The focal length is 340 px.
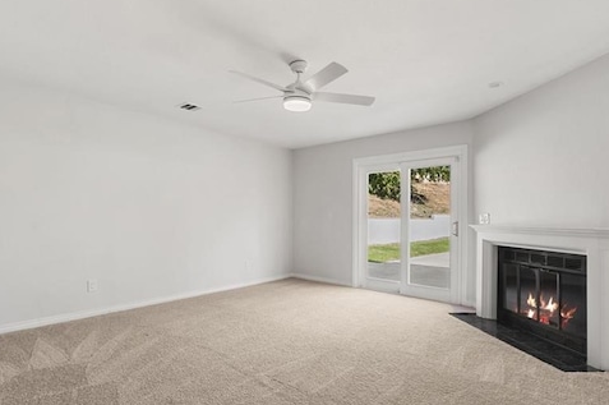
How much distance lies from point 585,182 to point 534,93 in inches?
43.9

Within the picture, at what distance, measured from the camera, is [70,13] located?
2.19m

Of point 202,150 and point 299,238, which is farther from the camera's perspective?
point 299,238

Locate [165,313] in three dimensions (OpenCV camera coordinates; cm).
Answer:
(-170, 135, 386)

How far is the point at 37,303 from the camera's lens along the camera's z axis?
3.27 metres

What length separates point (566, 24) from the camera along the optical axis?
258cm

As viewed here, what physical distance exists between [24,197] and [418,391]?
13.2 feet

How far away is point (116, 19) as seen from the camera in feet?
7.50

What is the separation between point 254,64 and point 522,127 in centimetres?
293

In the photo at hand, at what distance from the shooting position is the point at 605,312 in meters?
2.79

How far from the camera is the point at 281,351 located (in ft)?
9.42

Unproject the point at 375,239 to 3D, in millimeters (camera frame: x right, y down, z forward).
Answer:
(1153, 636, 5708)

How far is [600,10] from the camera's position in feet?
7.93

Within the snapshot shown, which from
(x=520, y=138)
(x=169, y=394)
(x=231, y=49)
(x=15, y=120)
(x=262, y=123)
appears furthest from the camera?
(x=262, y=123)

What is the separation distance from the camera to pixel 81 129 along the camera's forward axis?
12.2ft

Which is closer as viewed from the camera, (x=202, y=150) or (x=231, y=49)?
(x=231, y=49)

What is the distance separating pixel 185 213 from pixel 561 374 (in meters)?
4.39

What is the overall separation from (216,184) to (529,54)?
401 cm

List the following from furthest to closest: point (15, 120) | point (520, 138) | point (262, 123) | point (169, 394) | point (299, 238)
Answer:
point (299, 238), point (262, 123), point (520, 138), point (15, 120), point (169, 394)

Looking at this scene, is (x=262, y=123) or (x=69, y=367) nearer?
(x=69, y=367)

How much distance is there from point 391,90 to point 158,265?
360 centimetres

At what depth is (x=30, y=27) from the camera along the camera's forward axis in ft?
7.64

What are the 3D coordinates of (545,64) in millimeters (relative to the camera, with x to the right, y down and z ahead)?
(2055, -1174, 3196)
